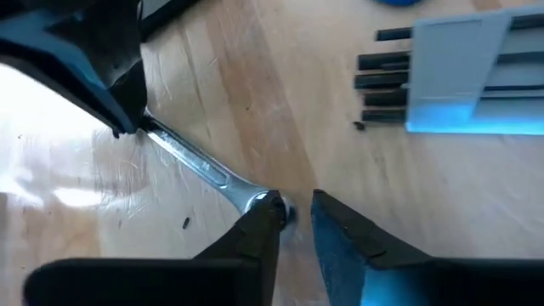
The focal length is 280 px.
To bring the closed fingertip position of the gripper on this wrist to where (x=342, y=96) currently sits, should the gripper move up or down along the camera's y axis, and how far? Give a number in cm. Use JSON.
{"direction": "up", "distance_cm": 4.4}

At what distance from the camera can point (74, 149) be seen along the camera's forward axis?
0.606 feet

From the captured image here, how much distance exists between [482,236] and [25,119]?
0.302m

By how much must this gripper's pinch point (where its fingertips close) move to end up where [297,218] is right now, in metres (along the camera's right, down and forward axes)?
(-0.001, 0.007, 0.004)

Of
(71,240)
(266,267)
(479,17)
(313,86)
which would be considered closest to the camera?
(266,267)

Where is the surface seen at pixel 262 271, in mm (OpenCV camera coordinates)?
(-2, 23, 53)

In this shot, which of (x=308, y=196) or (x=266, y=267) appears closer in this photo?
(x=266, y=267)

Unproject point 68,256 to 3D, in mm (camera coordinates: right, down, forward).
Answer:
(-125, 62, 166)

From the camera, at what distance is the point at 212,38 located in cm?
15.3

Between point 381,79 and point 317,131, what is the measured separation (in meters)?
0.032

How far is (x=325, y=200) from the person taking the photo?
0.310 ft

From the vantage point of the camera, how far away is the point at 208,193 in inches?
5.25

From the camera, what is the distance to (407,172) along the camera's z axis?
0.328 ft

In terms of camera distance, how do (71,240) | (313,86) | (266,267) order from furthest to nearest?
(71,240) > (313,86) > (266,267)

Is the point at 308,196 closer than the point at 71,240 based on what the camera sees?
Yes

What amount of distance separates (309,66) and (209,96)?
0.181ft

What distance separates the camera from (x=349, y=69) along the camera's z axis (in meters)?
0.117

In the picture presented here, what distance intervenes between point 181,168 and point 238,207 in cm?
4.1

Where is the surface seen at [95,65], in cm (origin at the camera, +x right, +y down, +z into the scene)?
(-7.5, -3.7, 11.4)

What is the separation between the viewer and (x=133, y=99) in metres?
0.139

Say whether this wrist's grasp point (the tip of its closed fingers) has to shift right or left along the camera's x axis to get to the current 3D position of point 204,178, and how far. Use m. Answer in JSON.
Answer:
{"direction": "left", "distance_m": 0.044}

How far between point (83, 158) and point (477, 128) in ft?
0.694

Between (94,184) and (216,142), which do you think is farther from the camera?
(94,184)

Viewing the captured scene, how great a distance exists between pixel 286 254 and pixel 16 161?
23.1cm

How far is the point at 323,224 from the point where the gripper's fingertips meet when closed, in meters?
0.023

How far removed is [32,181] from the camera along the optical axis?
0.647 feet

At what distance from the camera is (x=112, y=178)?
0.164 m
